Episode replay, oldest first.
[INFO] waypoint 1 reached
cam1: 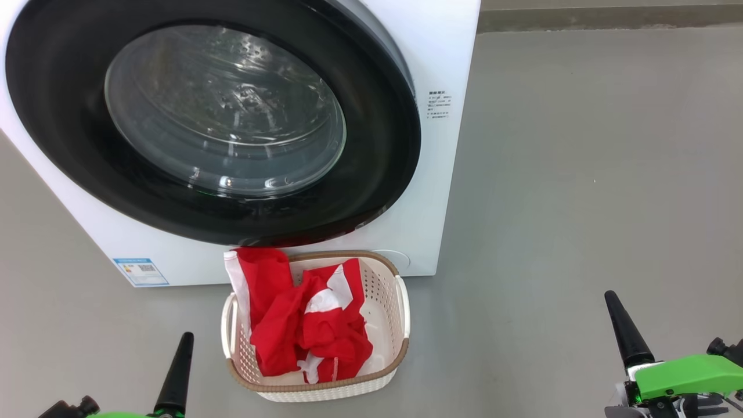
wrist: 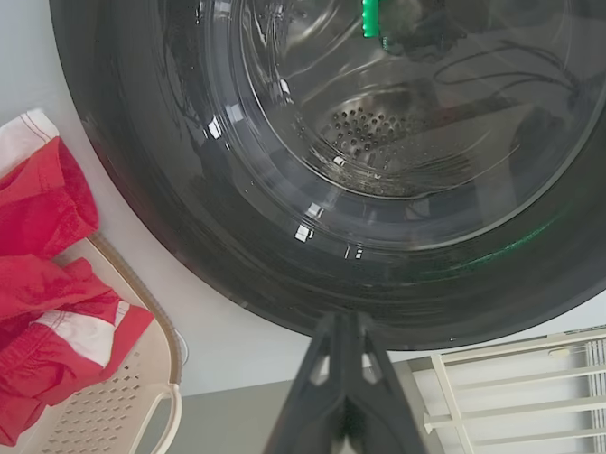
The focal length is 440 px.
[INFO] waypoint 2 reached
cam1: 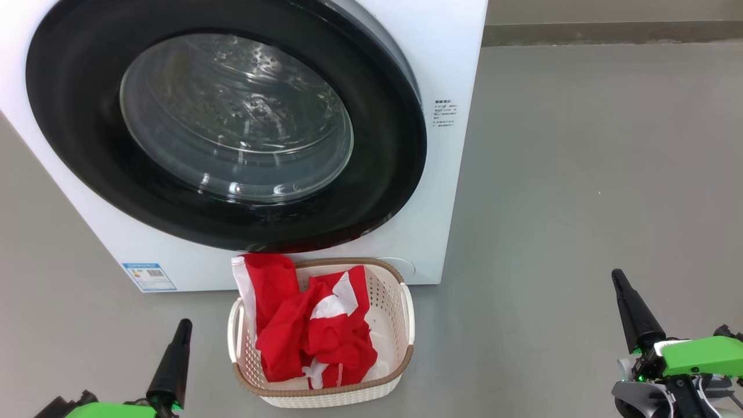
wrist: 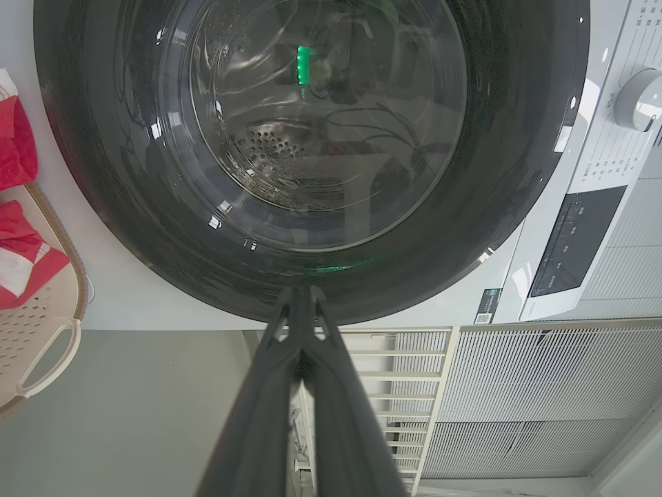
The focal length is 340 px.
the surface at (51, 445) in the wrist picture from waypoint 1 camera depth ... 47cm
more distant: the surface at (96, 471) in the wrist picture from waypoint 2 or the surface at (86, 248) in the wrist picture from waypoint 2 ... the surface at (96, 471) in the wrist picture from waypoint 2
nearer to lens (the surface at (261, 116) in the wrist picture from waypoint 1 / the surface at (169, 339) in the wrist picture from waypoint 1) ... the surface at (261, 116) in the wrist picture from waypoint 1
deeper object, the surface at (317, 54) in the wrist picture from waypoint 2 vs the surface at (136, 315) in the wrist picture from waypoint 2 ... the surface at (136, 315) in the wrist picture from waypoint 2
